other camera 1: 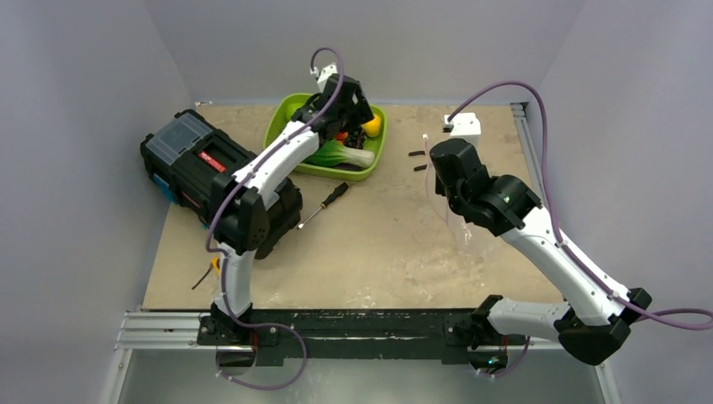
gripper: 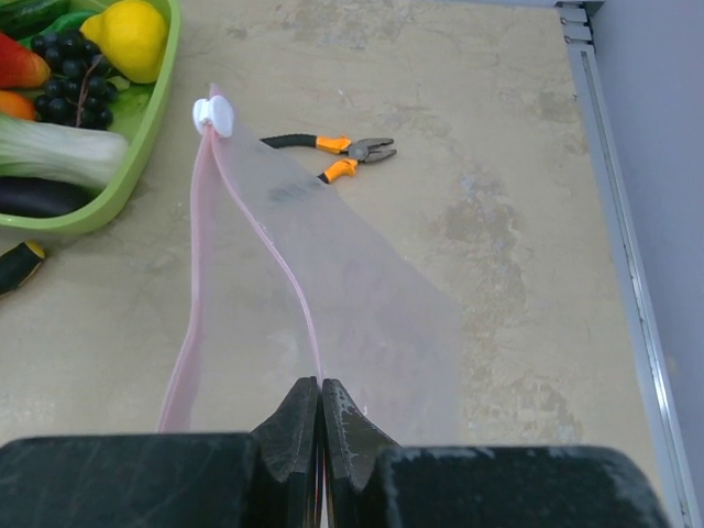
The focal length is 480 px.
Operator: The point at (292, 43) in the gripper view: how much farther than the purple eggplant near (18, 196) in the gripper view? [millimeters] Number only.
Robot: 159
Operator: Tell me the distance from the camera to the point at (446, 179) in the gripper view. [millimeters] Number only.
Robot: 520
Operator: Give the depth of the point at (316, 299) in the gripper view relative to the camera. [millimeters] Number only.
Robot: 437
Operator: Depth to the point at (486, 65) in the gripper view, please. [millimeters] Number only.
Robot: 578
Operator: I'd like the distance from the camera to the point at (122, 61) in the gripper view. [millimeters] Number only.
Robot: 434
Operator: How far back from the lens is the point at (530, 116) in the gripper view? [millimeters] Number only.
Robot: 565
